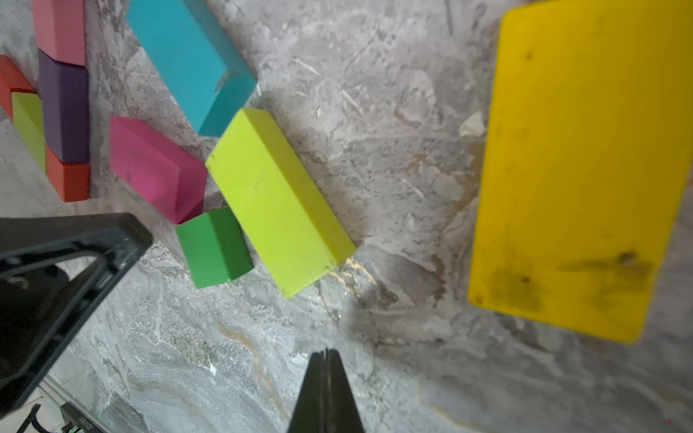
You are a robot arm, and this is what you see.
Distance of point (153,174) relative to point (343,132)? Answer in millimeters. approximately 97 millimeters
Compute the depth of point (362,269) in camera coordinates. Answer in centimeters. approximately 9.8 centimeters
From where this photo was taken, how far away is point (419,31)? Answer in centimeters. approximately 7.5 centimeters
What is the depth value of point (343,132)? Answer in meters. approximately 0.090 meters
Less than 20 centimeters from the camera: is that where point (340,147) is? yes
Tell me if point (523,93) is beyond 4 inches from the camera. no
